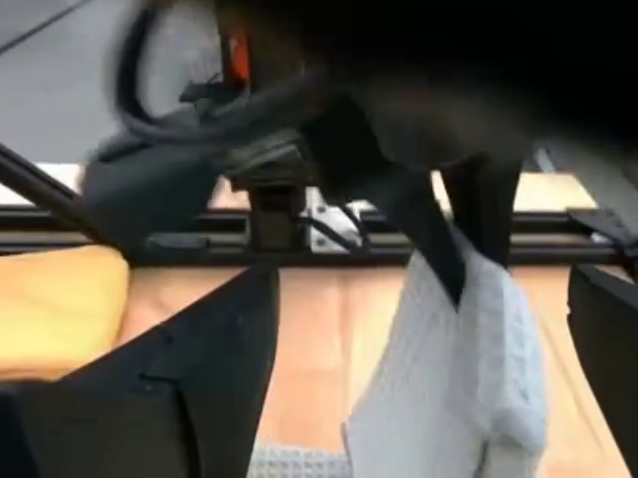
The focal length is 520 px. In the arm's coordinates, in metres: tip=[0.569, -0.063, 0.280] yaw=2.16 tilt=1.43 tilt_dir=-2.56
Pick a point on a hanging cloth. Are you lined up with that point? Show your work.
Hanging cloth: pixel (464, 360)
Where the gripper would land if lowered straight down: (429, 285)
Gap right in the picture ≈ 0.015 m
Gap up in the picture ≈ 0.017 m, after correcting for the viewing angle (in raw pixels, the point is below the landing spot)
Picture right, in the arm's axes = (cos(yaw), sin(yaw)) = (cos(2.16), sin(2.16)) = (-0.556, 0.831)
Picture up, in the arm's axes = (-sin(yaw), cos(yaw)) = (-0.831, -0.556)
Move = gap right * picture right + gap up * picture up = 0.015 * (-0.556, 0.831) + 0.017 * (-0.831, -0.556) = (-0.022, 0.003) m
Goal = tip + move = (0.569, -0.063) + (-0.022, 0.003) = (0.547, -0.060) m
Length of the move = sqrt((-0.022)^2 + 0.003^2) = 0.022 m
Lined up (within 0.02 m)? 0.022 >= 0.02, so no
